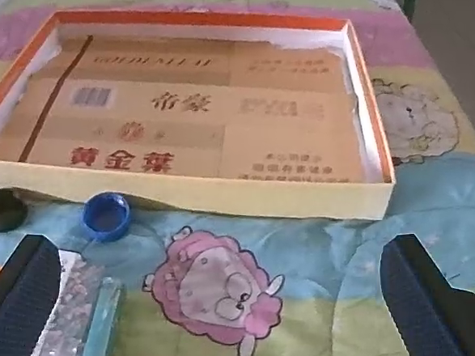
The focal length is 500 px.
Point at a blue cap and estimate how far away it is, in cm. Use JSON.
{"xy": [104, 216], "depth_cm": 31.1}
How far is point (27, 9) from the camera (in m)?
0.574
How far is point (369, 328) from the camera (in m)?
0.250
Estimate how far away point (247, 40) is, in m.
0.498
